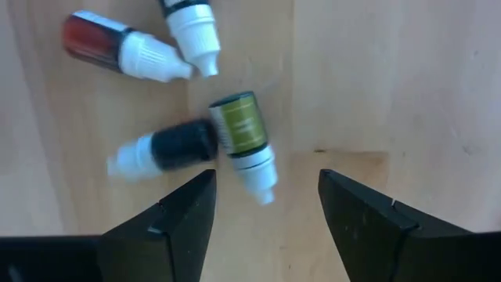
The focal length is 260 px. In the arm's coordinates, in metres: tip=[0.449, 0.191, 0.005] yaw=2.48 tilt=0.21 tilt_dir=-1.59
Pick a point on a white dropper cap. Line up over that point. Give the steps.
White dropper cap: at (255, 167)
Spot straight below the gripper: (274, 183)
Error right in the picture ≈ -0.007 m
Error up in the picture ≈ 0.009 m
Picture right, in the arm's axes = (cos(yaw), sin(yaw)) = (cos(2.48), sin(2.48)) = (-0.789, 0.614)
Picture up, in the arm's axes = (-sin(yaw), cos(yaw)) = (-0.614, -0.789)
Move = error right × picture right + error up × picture up = -0.007 × (-0.789, 0.614) + 0.009 × (-0.614, -0.789) = (0.000, -0.011) m
Goal = tip + move = (0.449, 0.191) + (0.000, -0.011) = (0.449, 0.180) m
Distance to move = √(0.000² + (-0.011)²) = 0.011 m
Lined up before moving (within 0.02 m)? 0.011 < 0.02, so yes
